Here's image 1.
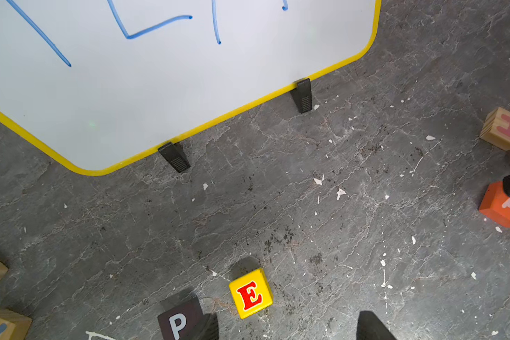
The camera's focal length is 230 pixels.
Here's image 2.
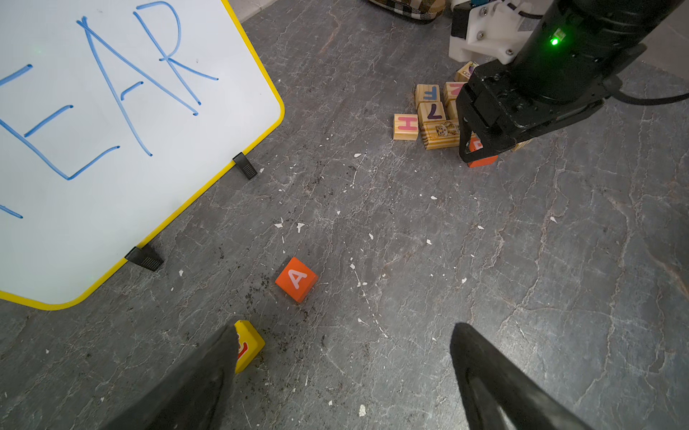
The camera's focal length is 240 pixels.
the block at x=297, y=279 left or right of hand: Left
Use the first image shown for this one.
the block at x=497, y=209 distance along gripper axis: 4.9 inches
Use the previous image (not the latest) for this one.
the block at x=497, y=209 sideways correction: Right: 7.6 inches
